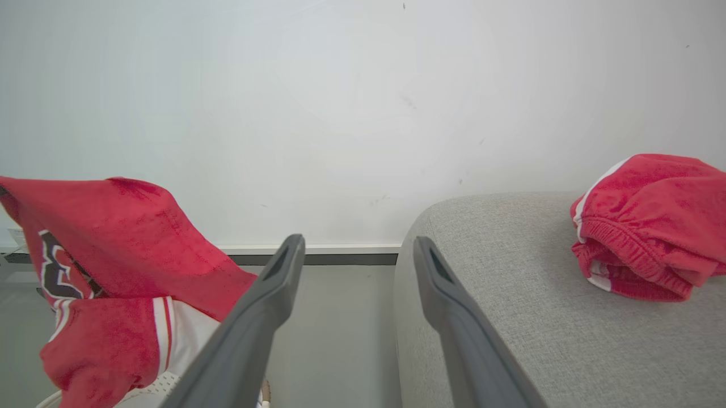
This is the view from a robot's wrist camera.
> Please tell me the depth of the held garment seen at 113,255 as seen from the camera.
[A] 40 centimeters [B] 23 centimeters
[B]
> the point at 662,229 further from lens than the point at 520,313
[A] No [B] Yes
[A]
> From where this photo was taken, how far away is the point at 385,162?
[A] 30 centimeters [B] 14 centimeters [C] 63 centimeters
[C]
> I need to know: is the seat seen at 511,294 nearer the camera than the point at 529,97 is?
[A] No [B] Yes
[B]
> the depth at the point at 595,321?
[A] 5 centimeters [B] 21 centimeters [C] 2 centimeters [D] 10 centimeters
[B]
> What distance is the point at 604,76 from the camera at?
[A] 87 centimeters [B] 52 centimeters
[B]
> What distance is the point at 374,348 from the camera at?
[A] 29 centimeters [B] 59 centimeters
[B]
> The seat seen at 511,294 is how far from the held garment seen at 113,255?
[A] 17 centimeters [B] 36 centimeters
[B]
